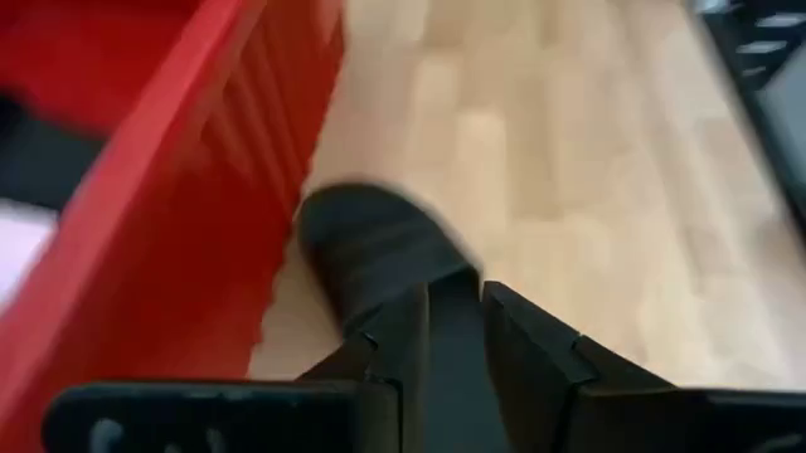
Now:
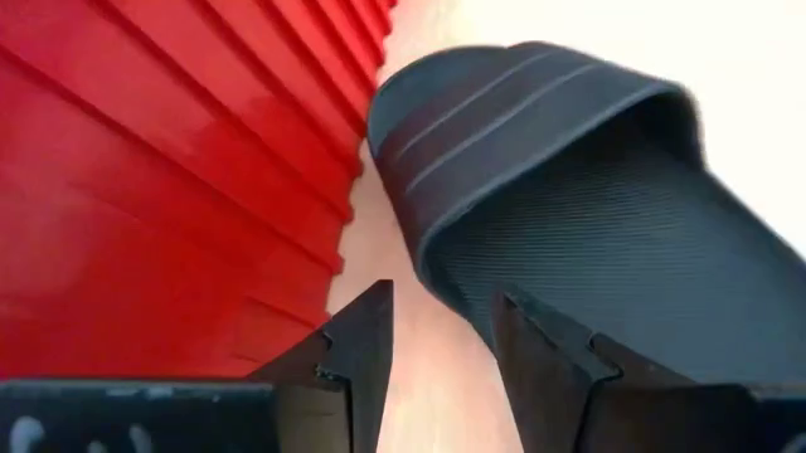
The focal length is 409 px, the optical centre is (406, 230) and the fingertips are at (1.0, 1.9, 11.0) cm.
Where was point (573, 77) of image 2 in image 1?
[434, 246]
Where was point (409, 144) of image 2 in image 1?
[337, 251]
